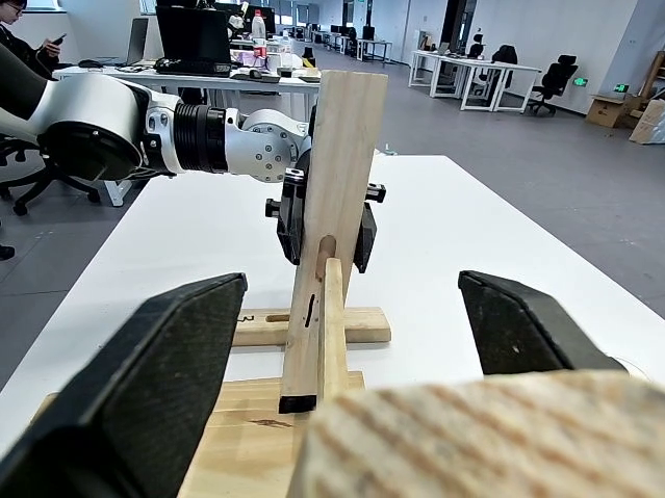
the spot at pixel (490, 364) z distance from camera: 3.1 inches
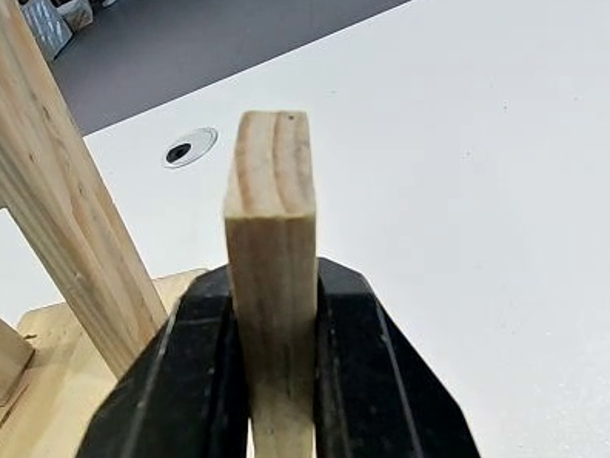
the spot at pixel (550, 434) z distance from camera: 6.6 inches
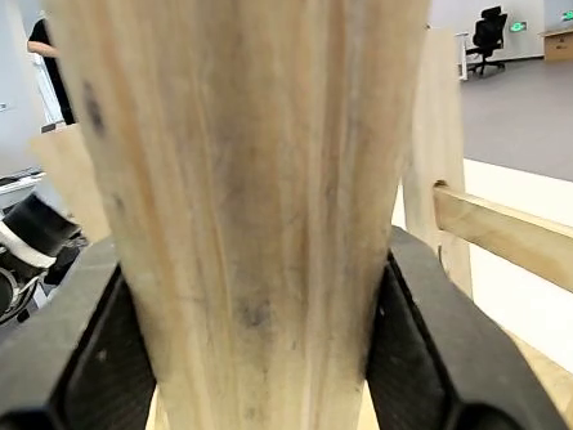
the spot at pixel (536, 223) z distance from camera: 7.9 inches
